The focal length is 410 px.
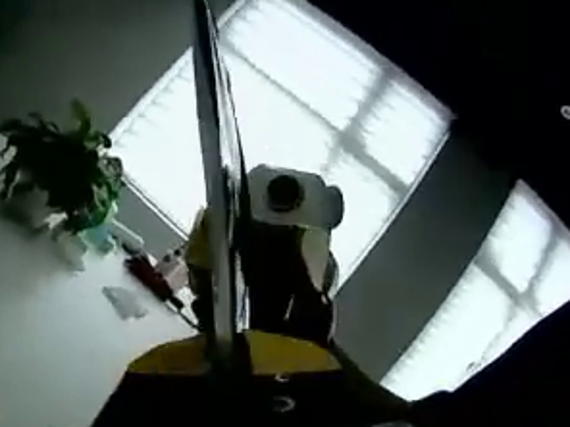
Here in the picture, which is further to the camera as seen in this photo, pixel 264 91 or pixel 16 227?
pixel 264 91

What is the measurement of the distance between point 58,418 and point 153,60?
8.245 feet

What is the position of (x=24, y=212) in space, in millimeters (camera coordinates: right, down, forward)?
(-702, 19, 945)

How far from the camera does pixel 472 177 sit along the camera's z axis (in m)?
2.675

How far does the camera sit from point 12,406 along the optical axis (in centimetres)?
41.7

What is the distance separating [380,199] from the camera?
8.663ft

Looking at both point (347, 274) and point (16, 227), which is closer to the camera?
point (16, 227)

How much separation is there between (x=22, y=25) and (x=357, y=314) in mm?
3195

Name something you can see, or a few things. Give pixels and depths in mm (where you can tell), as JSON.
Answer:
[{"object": "thin flat sheet", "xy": [208, 149]}, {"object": "potted plant", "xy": [62, 168], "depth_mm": 954}]

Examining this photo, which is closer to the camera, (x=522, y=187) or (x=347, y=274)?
(x=347, y=274)

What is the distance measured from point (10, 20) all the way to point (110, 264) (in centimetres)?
247.9

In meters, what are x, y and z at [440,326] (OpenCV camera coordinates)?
(1.081, 0.794, 2.597)

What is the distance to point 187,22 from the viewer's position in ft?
8.456

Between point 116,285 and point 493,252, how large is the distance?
2.519 metres

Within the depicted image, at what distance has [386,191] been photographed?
8.694 feet

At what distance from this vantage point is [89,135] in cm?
106.6

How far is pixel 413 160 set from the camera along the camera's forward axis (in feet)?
8.801

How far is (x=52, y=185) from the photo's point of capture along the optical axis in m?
0.937
